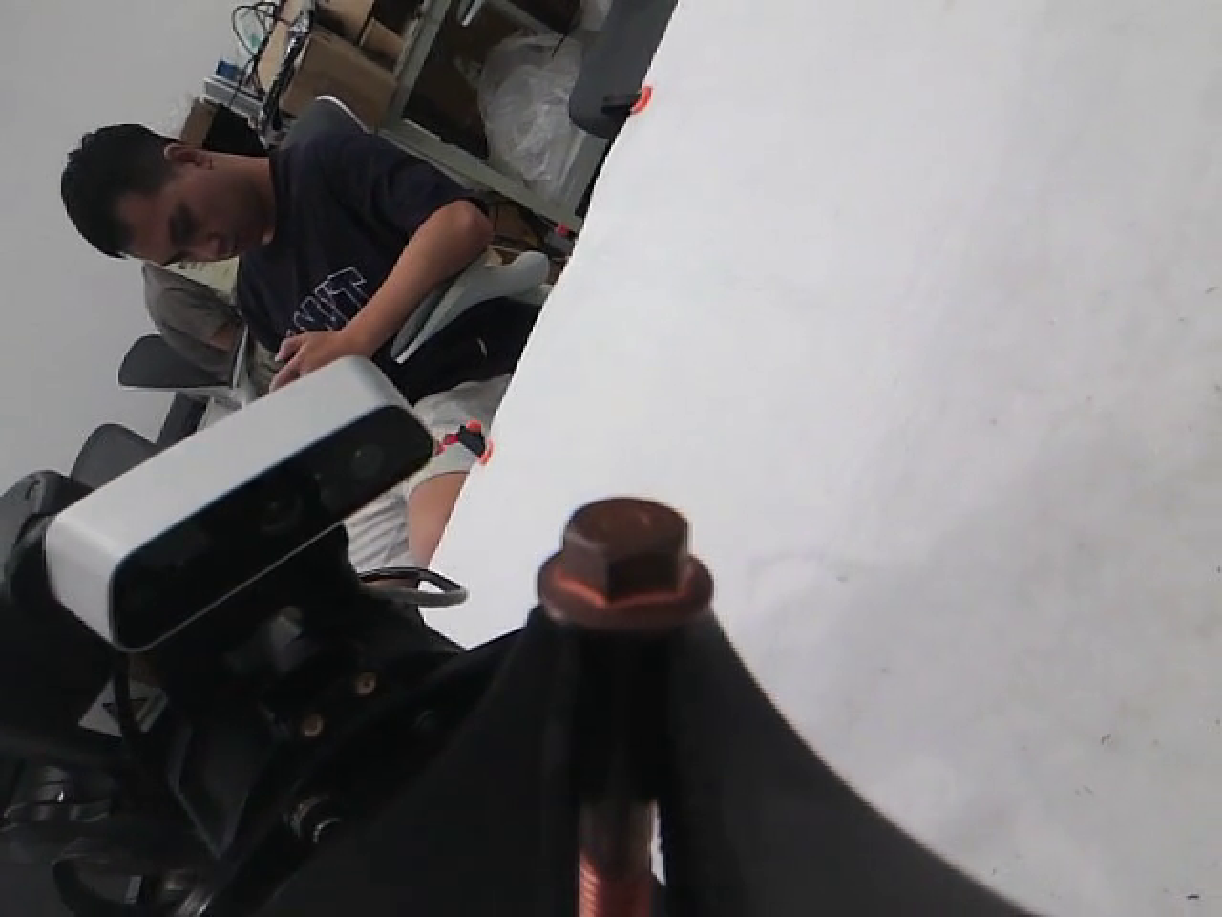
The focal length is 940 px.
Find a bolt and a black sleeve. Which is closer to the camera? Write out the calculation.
Bolt: pixel (621, 574), depth ~ 10.3 cm
Black sleeve: pixel (371, 176), depth ~ 140.4 cm
Comparison: 10.3 < 140.4
Answer: bolt
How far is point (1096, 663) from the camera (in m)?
0.27
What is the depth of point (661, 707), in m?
0.11
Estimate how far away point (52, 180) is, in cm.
331.4
